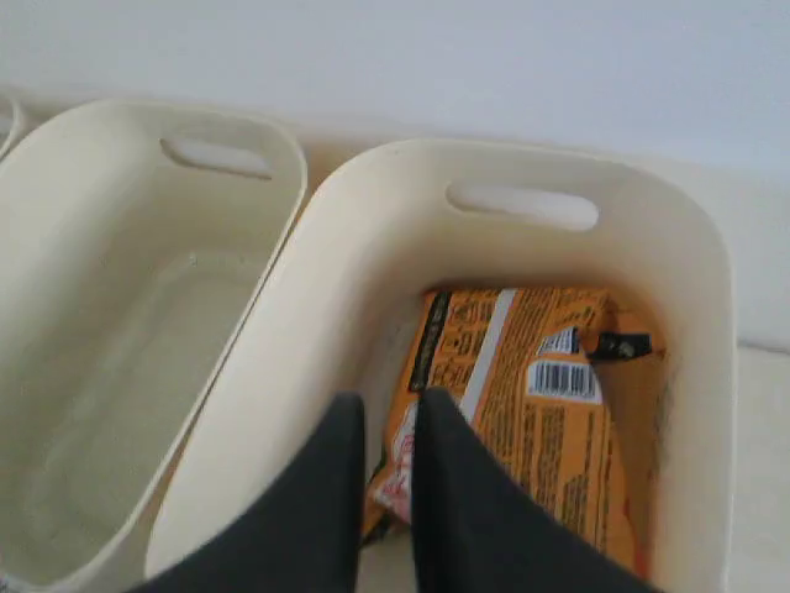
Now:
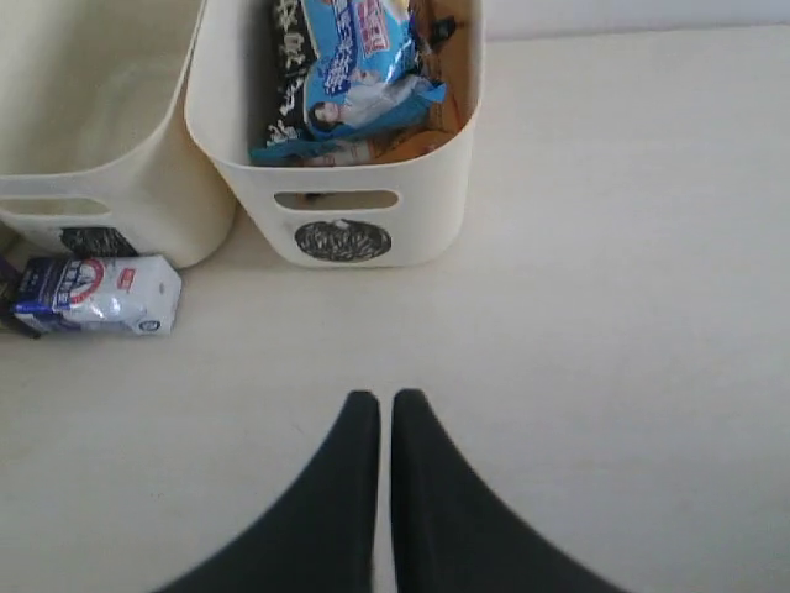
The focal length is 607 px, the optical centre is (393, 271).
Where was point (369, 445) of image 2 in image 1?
on the gripper
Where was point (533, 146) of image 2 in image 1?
[743, 555]
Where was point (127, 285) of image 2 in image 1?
out of view
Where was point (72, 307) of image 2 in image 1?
out of view
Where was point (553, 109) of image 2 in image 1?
[787, 488]
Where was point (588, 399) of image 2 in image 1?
out of view
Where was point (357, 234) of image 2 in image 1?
out of view
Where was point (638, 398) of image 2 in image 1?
out of view
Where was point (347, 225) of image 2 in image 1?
out of view
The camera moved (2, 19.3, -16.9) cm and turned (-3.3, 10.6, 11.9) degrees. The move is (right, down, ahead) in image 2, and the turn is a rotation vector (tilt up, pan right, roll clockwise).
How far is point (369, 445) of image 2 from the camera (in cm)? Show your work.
In image 1: it moves with the camera, so can't triangulate
Depth by eye ~ 9.3 cm
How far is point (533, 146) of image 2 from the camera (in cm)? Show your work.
In image 1: (743, 555)
Lens distortion: small
Without the rotation = (743, 555) rotated by (3.3, -10.6, -11.9) degrees = (642, 433)
Parallax in y = 433 - 146 = 287 px
Pixels from centre = 433 - 271 = 162 px
Depth = (focal length * move down - pixels from centre * move ahead) / parallax = (607 * 19.3 - 162 * (-16.9)) / 287 = (11715.1 - (-2737.8)) / 287 = 14452.9 / 287 = 50.4 cm
